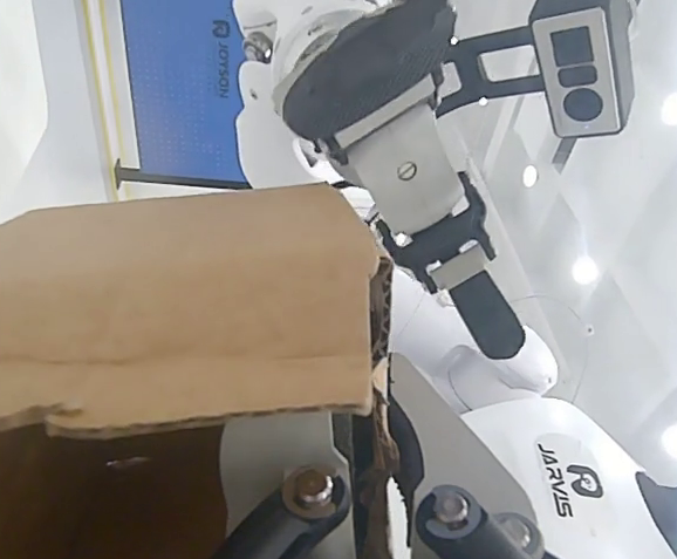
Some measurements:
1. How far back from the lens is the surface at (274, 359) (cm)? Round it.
8 centimetres.
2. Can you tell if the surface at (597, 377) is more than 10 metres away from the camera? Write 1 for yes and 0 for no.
0
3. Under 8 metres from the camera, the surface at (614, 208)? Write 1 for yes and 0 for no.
1
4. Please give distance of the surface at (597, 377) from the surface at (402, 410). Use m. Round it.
5.53 metres.
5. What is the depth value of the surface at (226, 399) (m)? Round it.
0.07 metres.
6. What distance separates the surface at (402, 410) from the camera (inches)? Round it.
4 inches.
